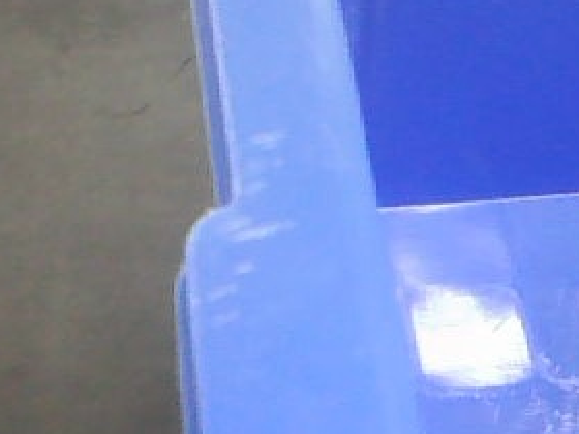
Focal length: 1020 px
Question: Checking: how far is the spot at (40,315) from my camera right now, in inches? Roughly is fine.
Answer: 25 in.

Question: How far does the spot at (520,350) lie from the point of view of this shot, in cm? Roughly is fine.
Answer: 29 cm from the camera.

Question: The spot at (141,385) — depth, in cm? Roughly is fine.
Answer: It's about 60 cm away.

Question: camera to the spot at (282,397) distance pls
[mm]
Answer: Around 96 mm.

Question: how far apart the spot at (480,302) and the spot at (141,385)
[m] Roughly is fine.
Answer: Around 0.34 m.

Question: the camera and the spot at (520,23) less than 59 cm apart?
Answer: Yes.

